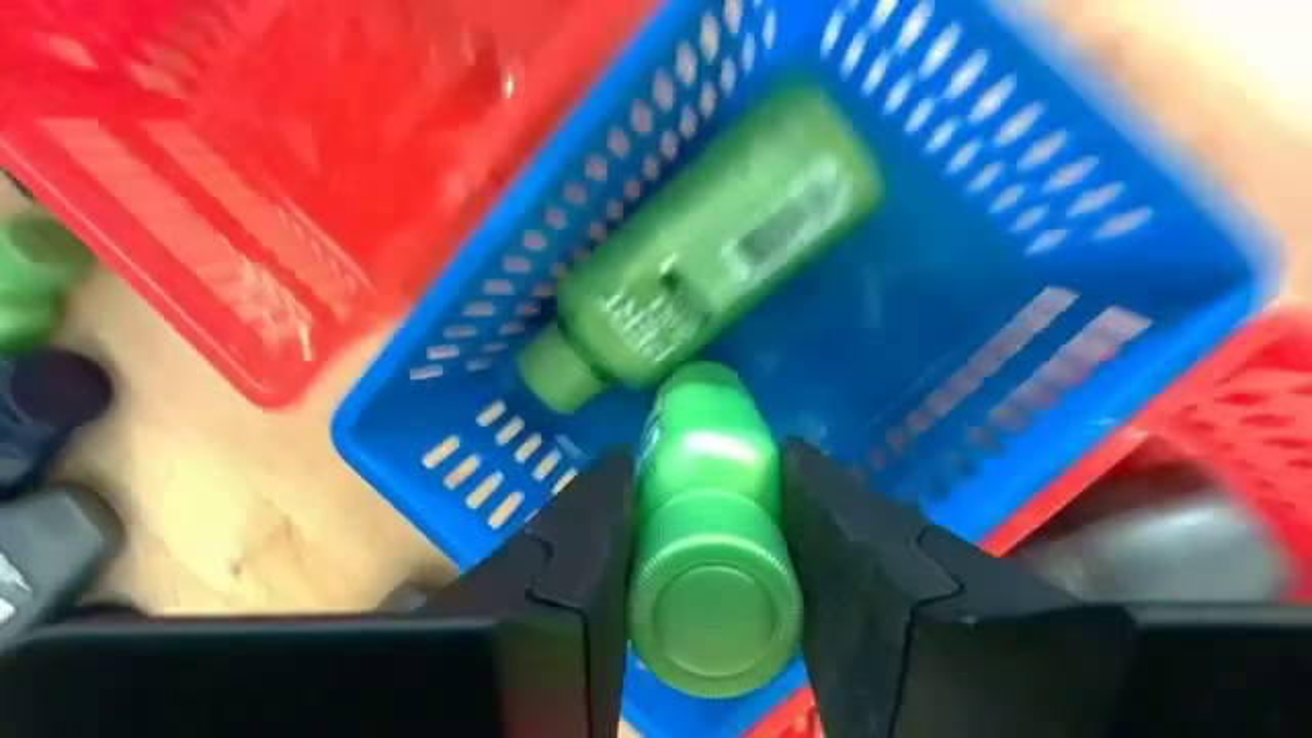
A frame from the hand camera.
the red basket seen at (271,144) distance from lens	19.6 cm
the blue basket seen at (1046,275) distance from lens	16.1 cm
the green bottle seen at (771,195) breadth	3.4 cm
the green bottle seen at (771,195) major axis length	10.0 cm
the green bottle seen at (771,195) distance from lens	15.1 cm
